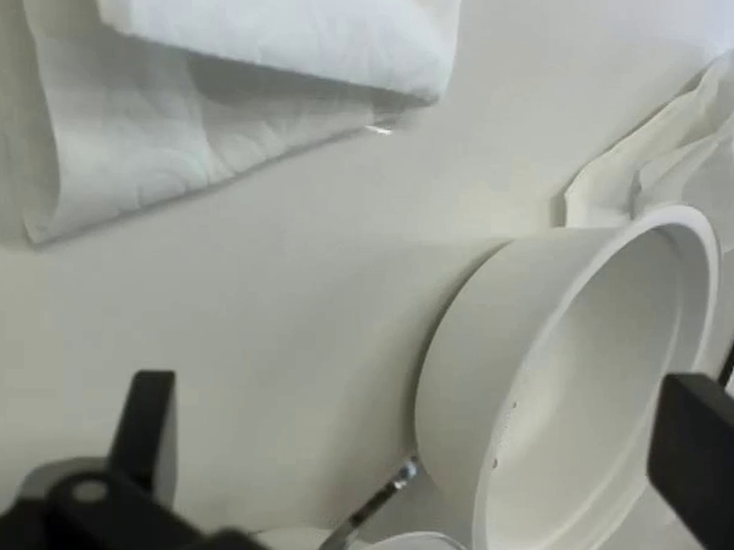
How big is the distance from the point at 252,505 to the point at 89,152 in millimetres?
155

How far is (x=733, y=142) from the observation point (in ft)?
1.33

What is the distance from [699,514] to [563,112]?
22.0 centimetres

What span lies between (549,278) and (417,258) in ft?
0.15

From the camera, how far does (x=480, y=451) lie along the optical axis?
28.5 centimetres

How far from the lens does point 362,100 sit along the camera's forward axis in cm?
25.3

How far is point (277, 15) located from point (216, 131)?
0.05 m

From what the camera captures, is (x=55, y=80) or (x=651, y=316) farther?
(x=651, y=316)

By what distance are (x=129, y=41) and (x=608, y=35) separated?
0.22 meters

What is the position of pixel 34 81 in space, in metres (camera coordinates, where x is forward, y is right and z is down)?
(0.182, -0.070, -0.041)

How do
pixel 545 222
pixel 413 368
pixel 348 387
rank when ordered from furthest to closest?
pixel 545 222 → pixel 413 368 → pixel 348 387

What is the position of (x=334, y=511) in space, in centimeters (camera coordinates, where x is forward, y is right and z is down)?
(33.1, -1.2, 8.8)

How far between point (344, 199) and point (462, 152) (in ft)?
0.18

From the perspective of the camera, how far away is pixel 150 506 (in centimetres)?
10.9

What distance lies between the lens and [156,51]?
19.0 cm

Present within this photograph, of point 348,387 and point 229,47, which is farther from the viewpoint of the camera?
point 348,387

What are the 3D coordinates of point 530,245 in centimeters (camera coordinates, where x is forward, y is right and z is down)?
(32.1, 5.6, -1.0)

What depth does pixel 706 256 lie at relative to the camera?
0.35 meters

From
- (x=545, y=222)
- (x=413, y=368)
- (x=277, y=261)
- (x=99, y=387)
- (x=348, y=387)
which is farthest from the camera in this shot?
(x=545, y=222)

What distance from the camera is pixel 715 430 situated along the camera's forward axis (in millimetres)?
148

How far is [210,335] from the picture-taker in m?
0.25

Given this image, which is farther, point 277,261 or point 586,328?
point 586,328

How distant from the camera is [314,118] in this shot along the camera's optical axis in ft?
0.79
